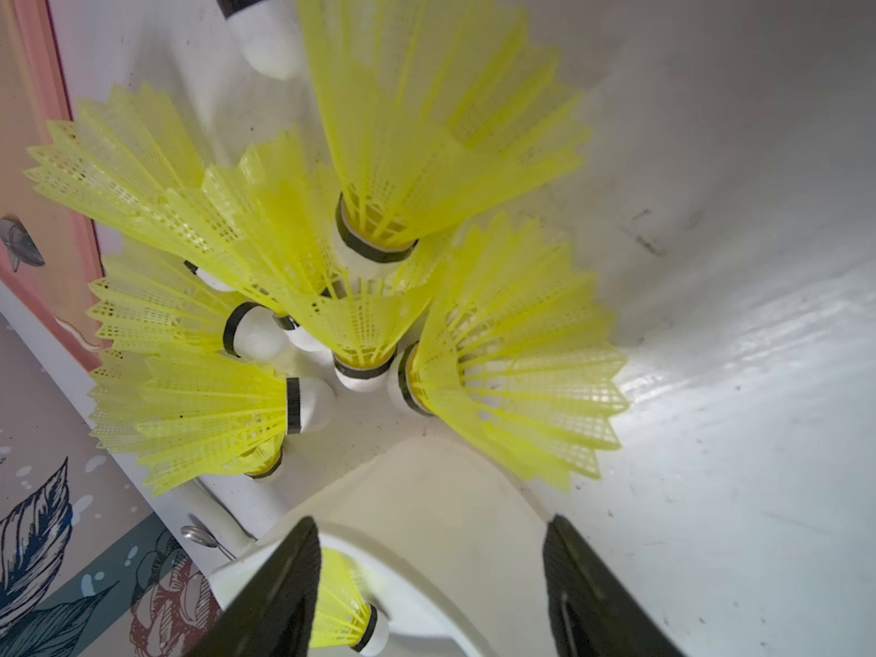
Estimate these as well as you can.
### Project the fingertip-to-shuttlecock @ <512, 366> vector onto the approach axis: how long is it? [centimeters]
4.1 centimetres.

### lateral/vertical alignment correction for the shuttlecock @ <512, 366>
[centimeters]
Right: 2.8 centimetres and up: 2.3 centimetres.

